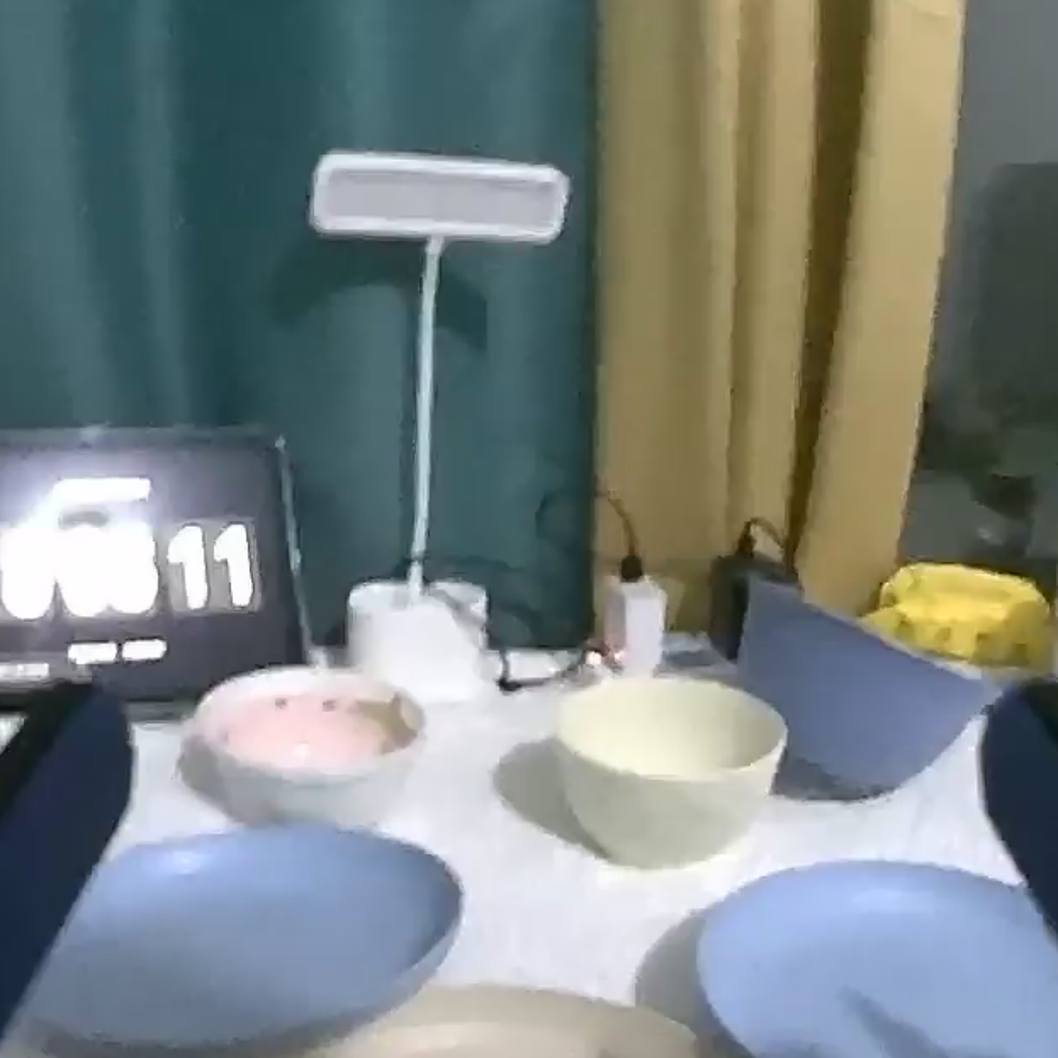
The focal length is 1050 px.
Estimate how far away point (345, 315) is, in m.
0.665
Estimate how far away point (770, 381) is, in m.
0.735
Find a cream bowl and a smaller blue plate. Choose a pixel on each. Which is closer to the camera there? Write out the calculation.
Cream bowl: at (681, 734), depth ≈ 55.7 cm
Smaller blue plate: at (907, 1002), depth ≈ 35.9 cm
Depths: 35.9 < 55.7
Answer: smaller blue plate
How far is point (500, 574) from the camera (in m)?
0.749
